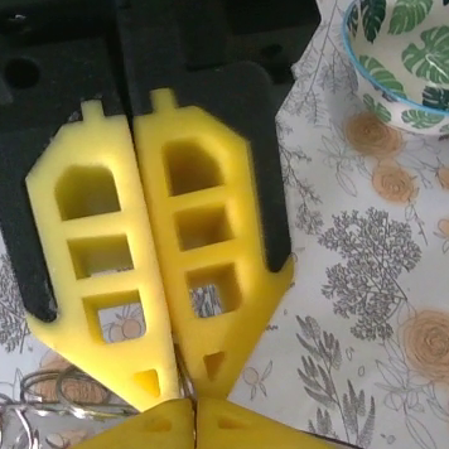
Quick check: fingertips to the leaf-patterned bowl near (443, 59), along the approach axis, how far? 29.7 cm.
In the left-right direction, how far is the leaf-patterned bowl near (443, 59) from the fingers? 18.3 cm to the right.
